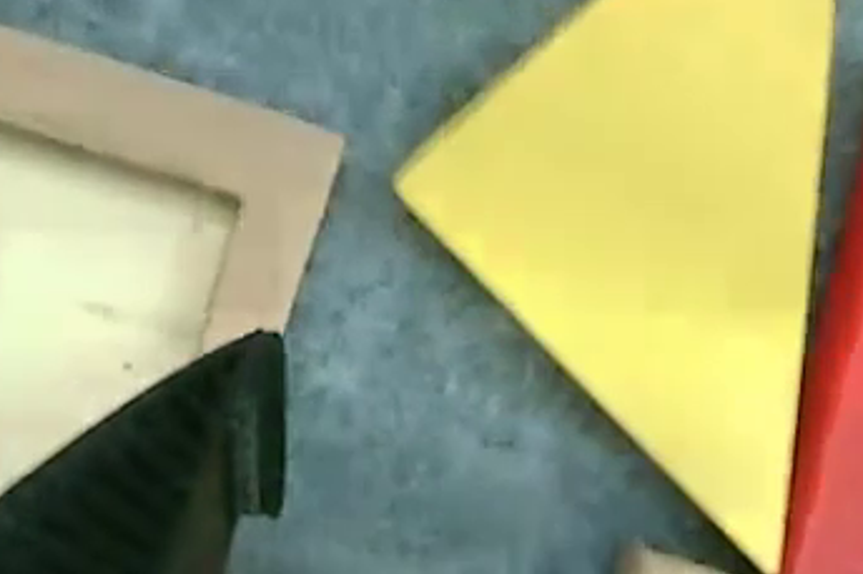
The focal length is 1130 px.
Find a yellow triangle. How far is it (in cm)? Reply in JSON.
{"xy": [628, 189], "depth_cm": 13.4}
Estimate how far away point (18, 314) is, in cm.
14.4
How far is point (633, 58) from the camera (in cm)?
13.1
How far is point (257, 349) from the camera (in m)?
0.116
